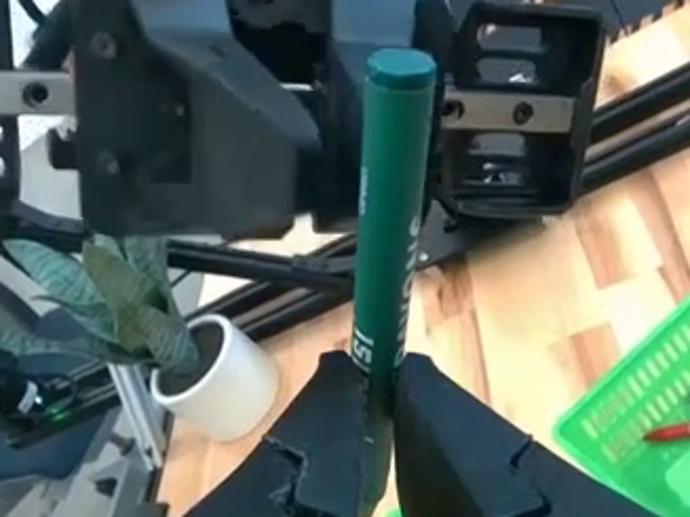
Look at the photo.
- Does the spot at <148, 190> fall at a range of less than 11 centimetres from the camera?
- No.
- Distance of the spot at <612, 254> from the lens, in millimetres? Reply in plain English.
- Seen from the camera, the spot at <612, 254> lies at a depth of 514 millimetres.
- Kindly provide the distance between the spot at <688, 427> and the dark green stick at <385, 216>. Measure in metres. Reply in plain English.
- The Euclidean distance from the spot at <688, 427> to the dark green stick at <385, 216> measures 0.373 metres.
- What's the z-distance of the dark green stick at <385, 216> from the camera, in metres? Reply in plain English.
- The camera is separated from the dark green stick at <385, 216> by 0.089 metres.
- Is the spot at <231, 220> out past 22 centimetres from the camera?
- No.
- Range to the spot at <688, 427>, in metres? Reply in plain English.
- Seen from the camera, the spot at <688, 427> lies at a depth of 0.394 metres.
